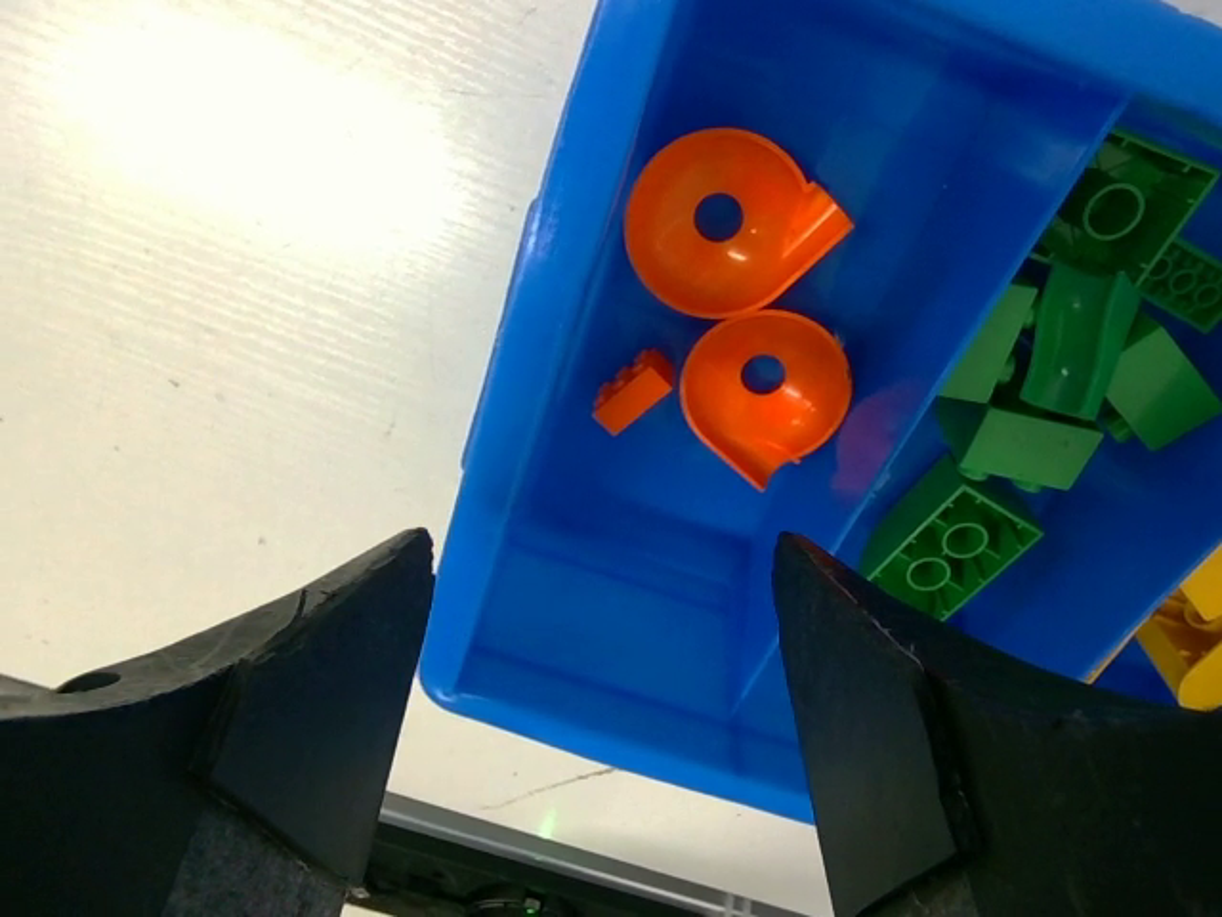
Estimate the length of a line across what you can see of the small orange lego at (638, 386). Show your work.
Real size ≈ 2.7 cm
Edges: (599, 420), (669, 361)
Size in pixels = √((669 - 599)² + (420 - 361)²) = 92 px
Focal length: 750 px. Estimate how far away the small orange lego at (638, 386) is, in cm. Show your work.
Depth = focal length · real size / size in pixels = 750 · 2.7 / 92 = 22.0 cm
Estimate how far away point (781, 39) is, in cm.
18.1
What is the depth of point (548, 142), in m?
0.20
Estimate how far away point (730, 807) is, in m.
0.35
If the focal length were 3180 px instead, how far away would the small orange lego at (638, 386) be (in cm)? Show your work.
Depth = focal length · real size / size in pixels = 3180 · 2.7 / 92 = 93.3 cm
